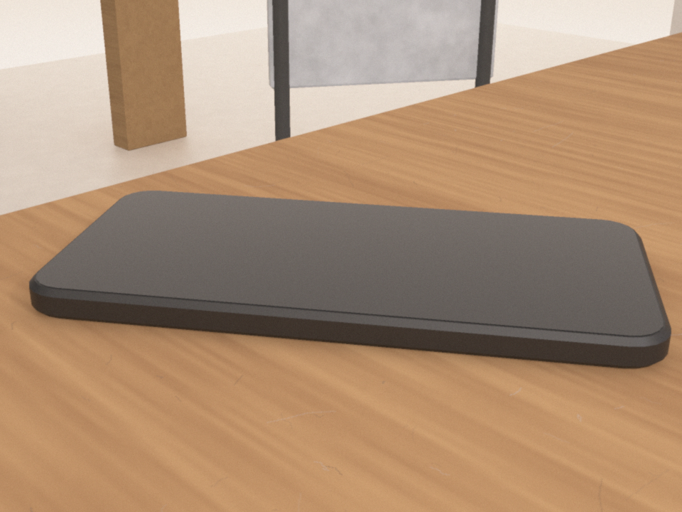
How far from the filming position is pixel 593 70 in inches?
19.33

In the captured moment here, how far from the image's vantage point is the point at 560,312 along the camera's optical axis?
21.5 cm

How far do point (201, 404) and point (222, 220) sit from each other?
0.277 feet

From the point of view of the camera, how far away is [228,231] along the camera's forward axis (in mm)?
259

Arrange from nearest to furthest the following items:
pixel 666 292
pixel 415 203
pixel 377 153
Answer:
pixel 666 292 < pixel 415 203 < pixel 377 153

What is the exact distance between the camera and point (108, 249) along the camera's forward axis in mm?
247

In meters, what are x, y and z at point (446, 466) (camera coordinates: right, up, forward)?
(0.020, -0.040, 0.174)

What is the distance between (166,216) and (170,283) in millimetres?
46

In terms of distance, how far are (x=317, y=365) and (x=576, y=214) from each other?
0.411 ft

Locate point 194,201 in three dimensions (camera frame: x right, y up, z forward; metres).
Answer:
(-0.045, 0.017, 0.281)

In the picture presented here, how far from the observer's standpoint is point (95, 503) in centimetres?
16.4

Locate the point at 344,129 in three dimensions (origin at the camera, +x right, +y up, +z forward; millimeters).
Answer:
(1, 52, 384)

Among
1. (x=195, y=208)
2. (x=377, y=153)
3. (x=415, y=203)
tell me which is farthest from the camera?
(x=377, y=153)

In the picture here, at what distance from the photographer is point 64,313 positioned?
0.740ft

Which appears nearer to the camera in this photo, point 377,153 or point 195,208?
point 195,208

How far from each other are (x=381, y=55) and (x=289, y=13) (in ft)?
0.607

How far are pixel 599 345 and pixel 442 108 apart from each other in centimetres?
23.0

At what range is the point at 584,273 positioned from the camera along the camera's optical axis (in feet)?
0.770

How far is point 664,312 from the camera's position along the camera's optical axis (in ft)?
0.714

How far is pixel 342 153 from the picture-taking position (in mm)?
354

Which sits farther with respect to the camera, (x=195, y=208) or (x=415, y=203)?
(x=415, y=203)

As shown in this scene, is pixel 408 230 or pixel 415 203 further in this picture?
pixel 415 203

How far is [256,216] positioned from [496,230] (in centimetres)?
6.9
